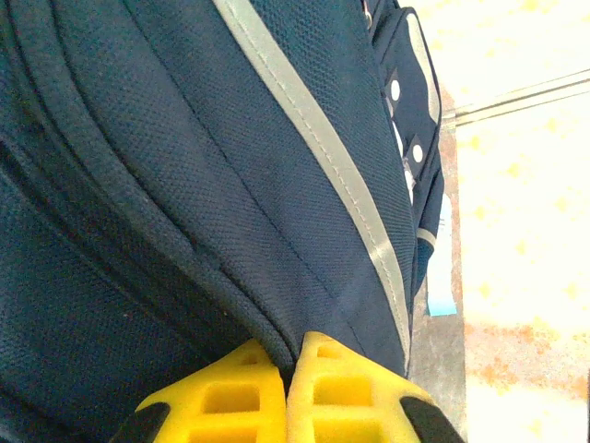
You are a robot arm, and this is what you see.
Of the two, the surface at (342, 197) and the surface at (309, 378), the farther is the surface at (342, 197).
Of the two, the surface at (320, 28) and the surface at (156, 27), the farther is the surface at (320, 28).
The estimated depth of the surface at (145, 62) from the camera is 0.063 metres.
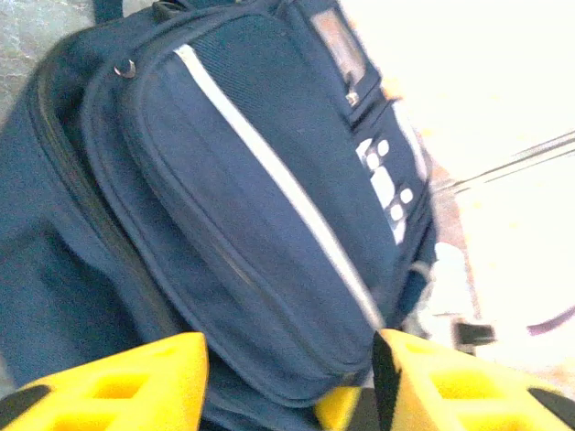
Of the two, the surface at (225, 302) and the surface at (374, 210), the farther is the surface at (374, 210).
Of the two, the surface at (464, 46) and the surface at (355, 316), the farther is the surface at (464, 46).
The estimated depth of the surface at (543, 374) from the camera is 0.622 metres.
